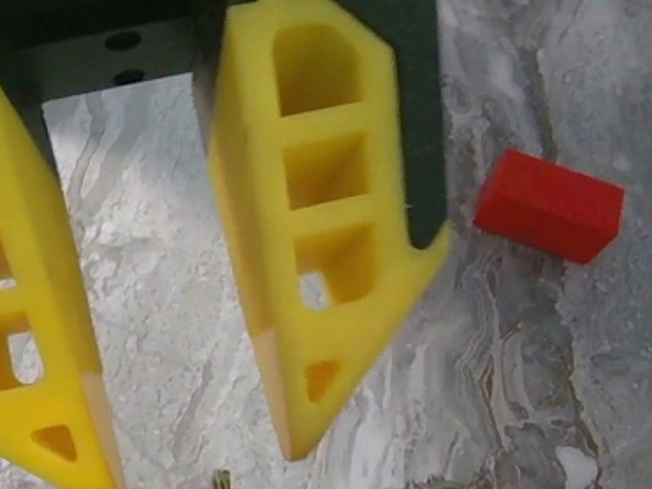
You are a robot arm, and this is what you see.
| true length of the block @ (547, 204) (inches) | 2.5 |
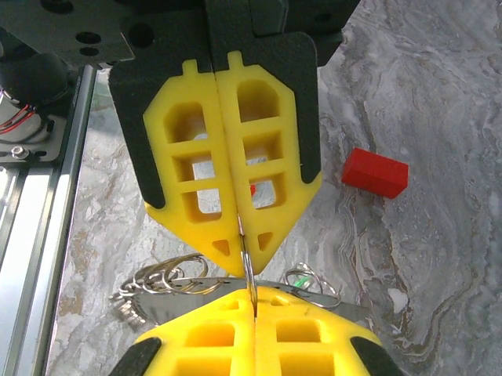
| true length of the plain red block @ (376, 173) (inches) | 2.6 |
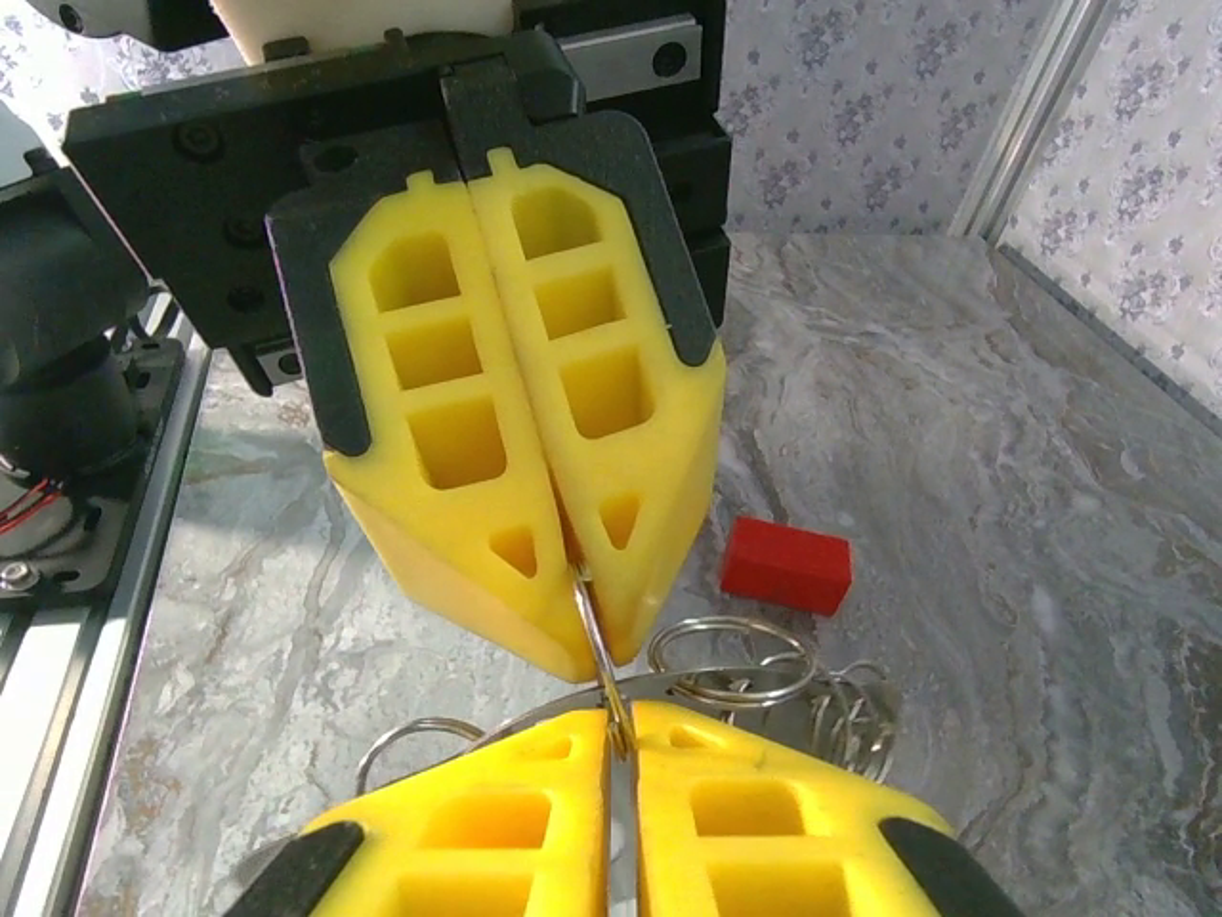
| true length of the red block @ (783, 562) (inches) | 2.4 |
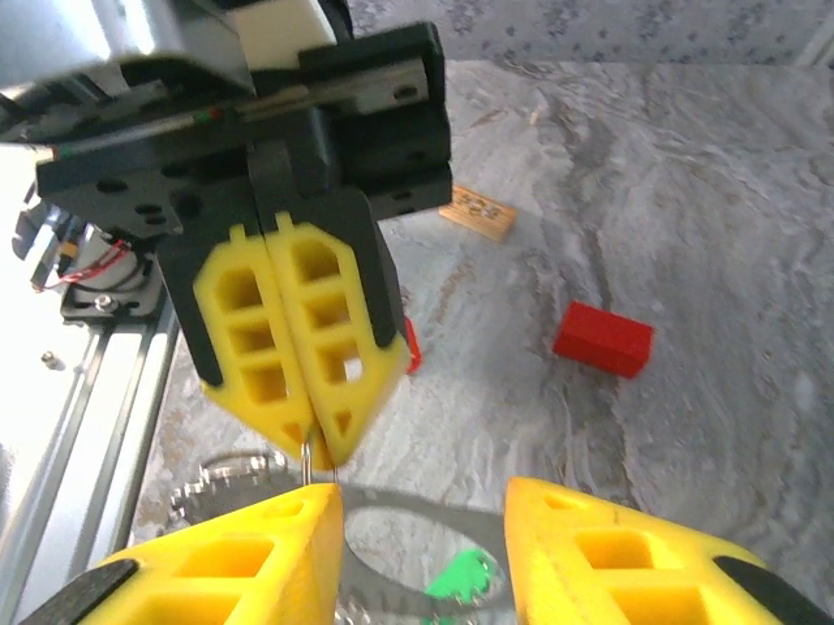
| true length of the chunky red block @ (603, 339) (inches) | 2.4 |
